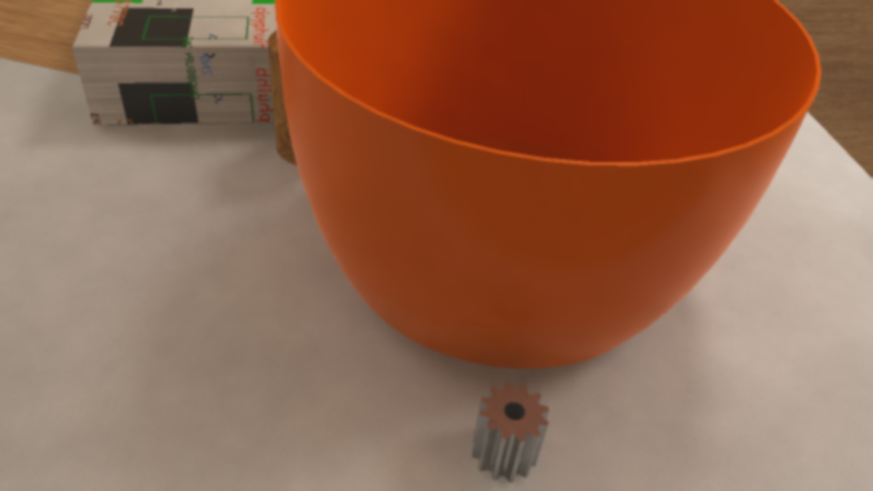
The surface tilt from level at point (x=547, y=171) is 90 degrees.
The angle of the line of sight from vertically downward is 48 degrees.
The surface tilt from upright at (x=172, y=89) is 0 degrees.
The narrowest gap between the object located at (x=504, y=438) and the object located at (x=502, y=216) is 1.5cm.
